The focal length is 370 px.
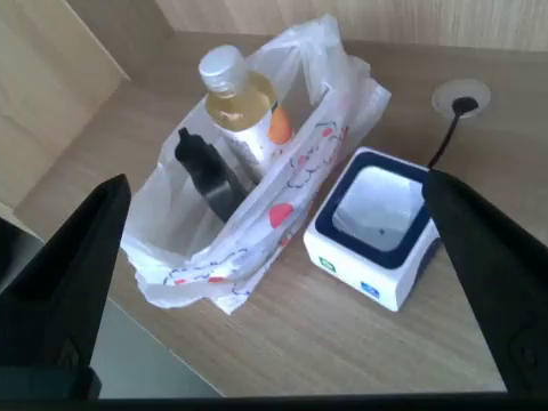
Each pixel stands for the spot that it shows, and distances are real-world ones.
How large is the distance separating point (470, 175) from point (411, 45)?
0.213 meters

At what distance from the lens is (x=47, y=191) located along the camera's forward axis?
604mm

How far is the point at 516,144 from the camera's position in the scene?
38.7 centimetres

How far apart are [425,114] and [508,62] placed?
113 mm

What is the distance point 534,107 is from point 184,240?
0.407 meters

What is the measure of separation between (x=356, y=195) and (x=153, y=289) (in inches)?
9.05

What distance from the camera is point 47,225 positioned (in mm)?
558

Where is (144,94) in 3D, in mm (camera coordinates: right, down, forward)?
(-238, -204, 660)

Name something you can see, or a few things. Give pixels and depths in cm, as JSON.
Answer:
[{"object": "white cap", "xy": [223, 69], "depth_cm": 31.5}, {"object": "white barcode scanner", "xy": [376, 228], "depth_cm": 31.6}, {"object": "white plastic shopping bag", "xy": [257, 217], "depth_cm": 34.5}, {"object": "dark pump bottle", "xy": [211, 177], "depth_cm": 35.5}]

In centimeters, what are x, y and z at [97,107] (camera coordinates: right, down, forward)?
(-34.2, -18.9, 68.8)

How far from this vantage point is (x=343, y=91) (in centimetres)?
38.6

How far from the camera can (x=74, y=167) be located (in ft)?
2.015

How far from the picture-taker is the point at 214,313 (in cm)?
38.7

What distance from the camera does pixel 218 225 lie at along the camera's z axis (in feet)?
1.459

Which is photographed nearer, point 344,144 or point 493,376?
point 493,376

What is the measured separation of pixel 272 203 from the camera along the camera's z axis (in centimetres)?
34.9

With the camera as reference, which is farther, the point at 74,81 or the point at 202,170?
the point at 74,81

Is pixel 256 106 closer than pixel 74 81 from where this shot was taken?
Yes
